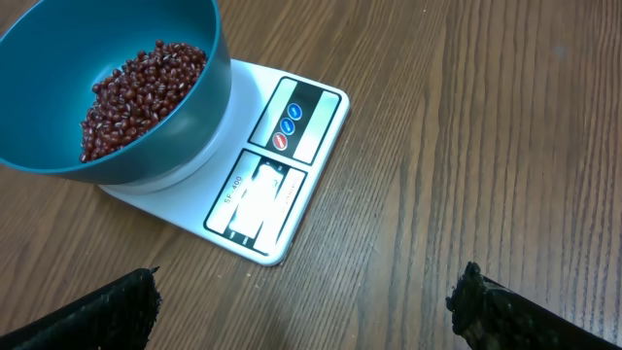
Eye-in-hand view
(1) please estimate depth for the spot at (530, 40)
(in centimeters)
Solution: 26.8 cm.
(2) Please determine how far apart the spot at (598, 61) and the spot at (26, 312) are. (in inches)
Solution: 19.6 in.
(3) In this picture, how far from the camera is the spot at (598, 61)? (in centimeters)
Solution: 25.0 cm.
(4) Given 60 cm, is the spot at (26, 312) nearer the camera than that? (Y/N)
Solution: Y.
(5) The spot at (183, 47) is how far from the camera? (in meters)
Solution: 0.265 m.
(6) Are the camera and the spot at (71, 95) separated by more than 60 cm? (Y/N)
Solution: N.
